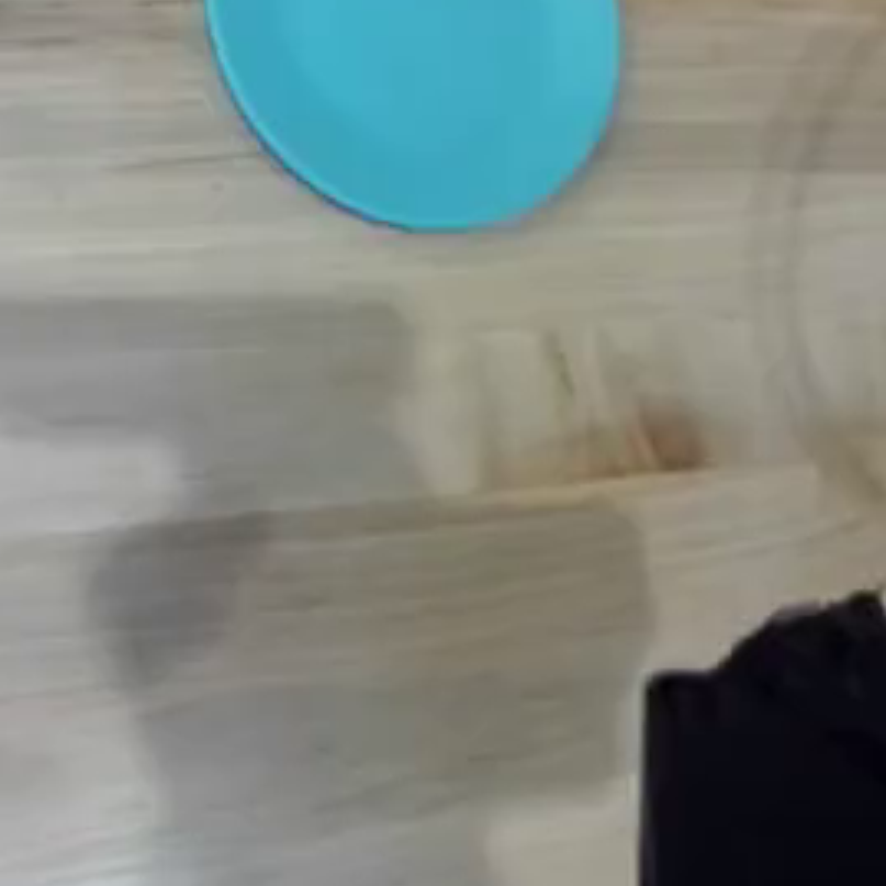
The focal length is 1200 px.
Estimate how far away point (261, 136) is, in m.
0.32
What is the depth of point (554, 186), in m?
0.34
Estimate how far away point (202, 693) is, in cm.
32.2
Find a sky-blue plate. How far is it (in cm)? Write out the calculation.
Pixel: (416, 44)
Endpoints: (225, 80), (617, 80)
Span in the image = 617 - 225 = 392 px
Real span ≈ 11.0 cm
Distance from the camera = focal length * real span / span in the image = 1200 * 11.0 / 392 = 33.7 cm
